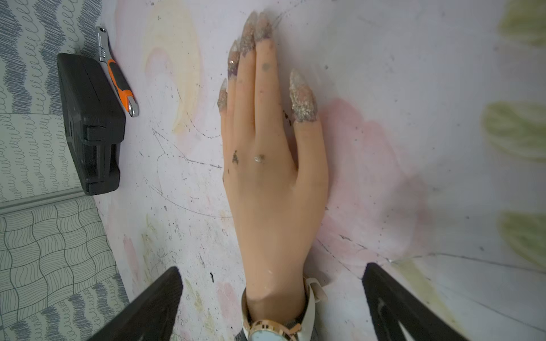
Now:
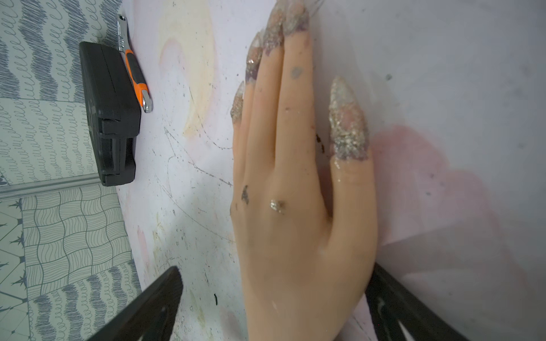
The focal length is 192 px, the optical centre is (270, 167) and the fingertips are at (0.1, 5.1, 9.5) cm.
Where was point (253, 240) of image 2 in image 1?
[243, 189]
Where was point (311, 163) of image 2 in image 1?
[280, 128]
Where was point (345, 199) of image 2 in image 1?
[304, 147]
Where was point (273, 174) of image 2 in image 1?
[254, 138]
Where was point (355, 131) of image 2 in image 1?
[307, 102]
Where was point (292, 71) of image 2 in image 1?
[263, 66]
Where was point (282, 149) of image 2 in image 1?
[260, 120]
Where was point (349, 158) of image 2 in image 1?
[304, 121]
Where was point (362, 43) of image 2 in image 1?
[308, 46]
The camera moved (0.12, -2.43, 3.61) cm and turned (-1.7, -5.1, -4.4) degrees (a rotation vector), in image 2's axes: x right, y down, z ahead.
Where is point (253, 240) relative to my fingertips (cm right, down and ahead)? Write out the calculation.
Match in image 1: (243, 189)
Lens distortion: small
With the camera's turn undone = (243, 189) rotated by (1.7, 5.1, 4.4) degrees = (259, 182)
Disparity in y = 182 - 240 = -58 px
Pixels from centre = 182 - 167 = 15 px
Depth = (focal length · move down - pixels from centre · move ahead) / disparity = (192 · (-2.43) - 15 · 3.61) / (-58) = (-466.56 - 54.15) / (-58) = -520.71 / (-58) = 9.0 cm
Right of the camera ≈ -0.8 cm
Down from the camera ≈ 3.2 cm
Offset = (right, down, depth) - fingertips = (-0.8, 3.2, 9.0) - (0.1, 5.1, 9.5) = (-0.9, -1.9, -0.5) cm
If I closed now, would that point be between the fingertips? no
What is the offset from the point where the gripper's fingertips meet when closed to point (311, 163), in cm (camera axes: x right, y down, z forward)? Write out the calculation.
Match in image 1: (280, 128)
Lens distortion: small, but non-square pixels can throw off triangulation
Depth by eye ≈ 8.5 cm
Right of the camera = (x - centre x) · depth / focal length = (311 - 270) · 8.5 / 192 = 1.8 cm
Down from the camera = (y - centre y) · depth / focal length = (163 - 167) · 8.5 / 192 = -0.2 cm
Offset = (right, down, depth) - fingertips = (1.8, -0.2, 8.5) - (0.1, 5.1, 9.5) = (1.7, -5.3, -1.0) cm
If I closed now, would that point be between the fingertips? no
